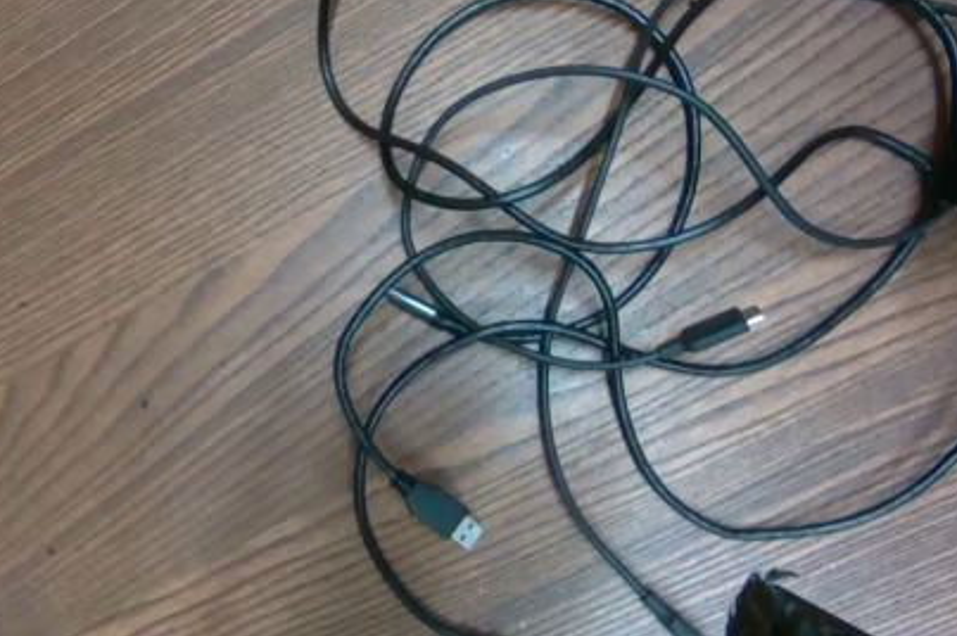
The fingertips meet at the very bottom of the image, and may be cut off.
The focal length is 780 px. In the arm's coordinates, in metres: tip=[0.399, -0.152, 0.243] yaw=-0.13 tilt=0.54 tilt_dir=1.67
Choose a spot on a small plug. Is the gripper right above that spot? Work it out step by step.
Small plug: at (440, 509)
Where the gripper would land: (438, 455)
Offset right in the image ≈ 0.002 m
Offset up in the image ≈ -0.022 m
Image right, in the arm's axes = (cos(yaw), sin(yaw)) = (cos(-0.13), sin(-0.13)) = (0.992, -0.130)
Image up, in the arm's axes = (-sin(yaw), cos(yaw)) = (0.130, 0.992)
Move = offset right × image right + offset up × image up = 0.002 × (0.992, -0.130) + (-0.022) × (0.130, 0.992) = (-0.001, -0.022) m
New position = tip + move = (0.399, -0.152) + (-0.001, -0.022) = (0.398, -0.174) m
Length of the move = √((-0.001)² + (-0.022)²) = 0.022 m
Lined up (within 0.02 m)? 0.022 ≥ 0.02, so no
